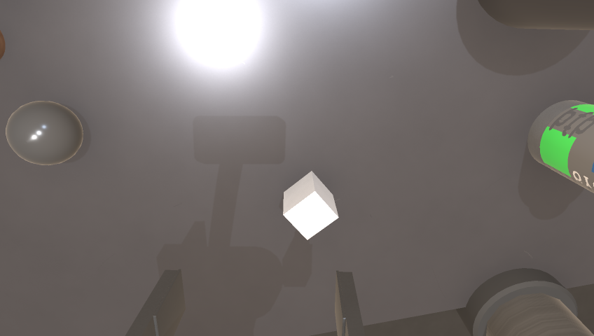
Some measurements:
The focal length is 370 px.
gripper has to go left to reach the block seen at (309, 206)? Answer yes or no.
No.

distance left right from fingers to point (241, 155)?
Left 0.026 m.

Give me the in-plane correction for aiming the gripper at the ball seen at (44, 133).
Left 0.140 m, up 0.056 m.

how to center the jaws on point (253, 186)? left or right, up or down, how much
Left 0.019 m, up 0.003 m.

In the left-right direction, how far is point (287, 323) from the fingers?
Right 0.007 m.

